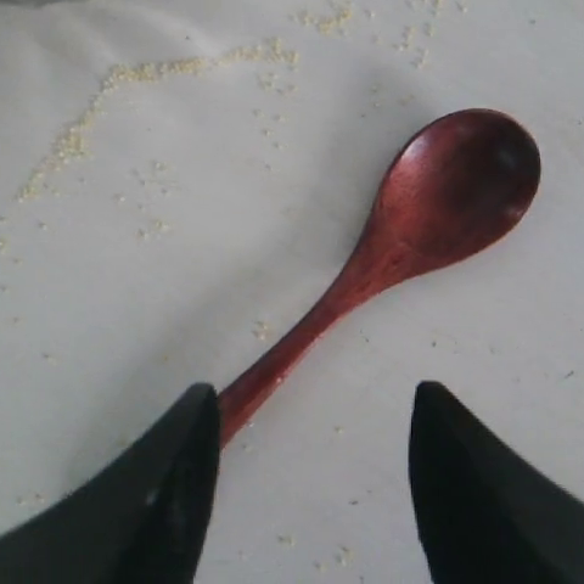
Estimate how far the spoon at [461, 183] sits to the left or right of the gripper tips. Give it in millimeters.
Right by 47 millimeters

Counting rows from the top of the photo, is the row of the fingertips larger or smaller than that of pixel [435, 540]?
Smaller

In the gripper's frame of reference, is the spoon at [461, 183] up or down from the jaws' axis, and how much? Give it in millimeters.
Up by 29 millimeters

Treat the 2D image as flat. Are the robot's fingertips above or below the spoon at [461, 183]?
Below

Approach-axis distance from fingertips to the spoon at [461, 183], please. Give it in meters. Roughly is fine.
0.09 meters

